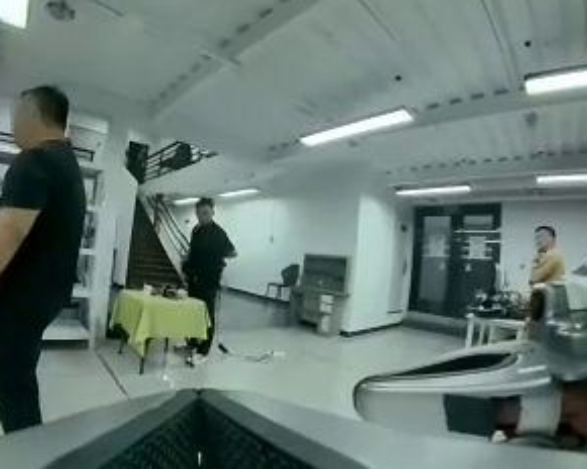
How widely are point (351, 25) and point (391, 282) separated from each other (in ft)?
15.909

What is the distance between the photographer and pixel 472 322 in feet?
10.422

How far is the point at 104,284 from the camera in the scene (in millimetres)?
2836

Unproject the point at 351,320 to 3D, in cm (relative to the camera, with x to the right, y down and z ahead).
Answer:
(99.7, 142.4, 515.0)

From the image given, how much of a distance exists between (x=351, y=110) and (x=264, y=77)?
1185mm

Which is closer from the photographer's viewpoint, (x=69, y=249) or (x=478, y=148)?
(x=69, y=249)

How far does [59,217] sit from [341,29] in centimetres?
248.9

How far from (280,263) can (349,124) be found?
3516 mm

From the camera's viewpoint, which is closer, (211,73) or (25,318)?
(25,318)

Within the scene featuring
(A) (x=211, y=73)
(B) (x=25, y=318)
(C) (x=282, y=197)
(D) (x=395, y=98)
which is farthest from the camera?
(C) (x=282, y=197)

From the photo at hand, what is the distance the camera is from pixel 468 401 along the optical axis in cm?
13.5

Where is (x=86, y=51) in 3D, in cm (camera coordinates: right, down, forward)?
(-187.0, -183.1, 222.5)

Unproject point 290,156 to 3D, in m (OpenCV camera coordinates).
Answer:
(-0.023, -1.235, 4.848)

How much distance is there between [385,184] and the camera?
585.3cm

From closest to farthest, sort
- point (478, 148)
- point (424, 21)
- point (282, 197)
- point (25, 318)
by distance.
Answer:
point (25, 318) → point (424, 21) → point (478, 148) → point (282, 197)

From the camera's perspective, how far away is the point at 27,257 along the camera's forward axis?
0.714m

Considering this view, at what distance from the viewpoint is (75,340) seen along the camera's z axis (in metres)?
2.568

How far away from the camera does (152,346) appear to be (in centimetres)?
300.3

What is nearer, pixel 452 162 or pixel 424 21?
pixel 424 21

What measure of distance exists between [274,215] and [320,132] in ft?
10.224

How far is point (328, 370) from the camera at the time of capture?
11.078 ft

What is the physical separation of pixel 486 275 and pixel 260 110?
5186 millimetres

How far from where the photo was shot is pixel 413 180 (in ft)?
18.489
